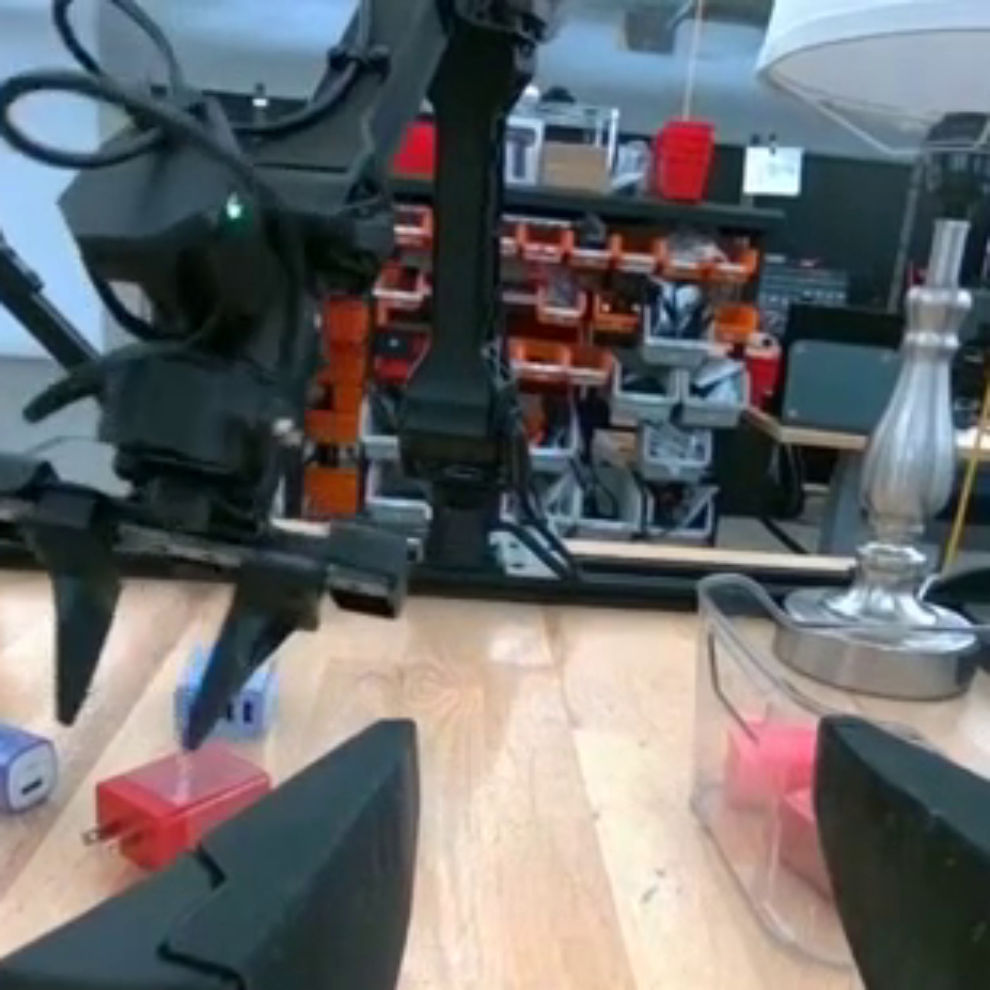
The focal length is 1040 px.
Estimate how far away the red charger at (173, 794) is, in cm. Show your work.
Actual size ≈ 6.1 cm
Endpoints: (110, 840), (233, 752)
Size in the image = √((233 − 110)² + (840 − 752)²) = 151 px
Depth = focal length × actual size ÷ size in the image = 1040 × 6.1 ÷ 151 = 42.0 cm
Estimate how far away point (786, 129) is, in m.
4.754
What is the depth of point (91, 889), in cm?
39.6
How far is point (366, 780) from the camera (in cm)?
8.8
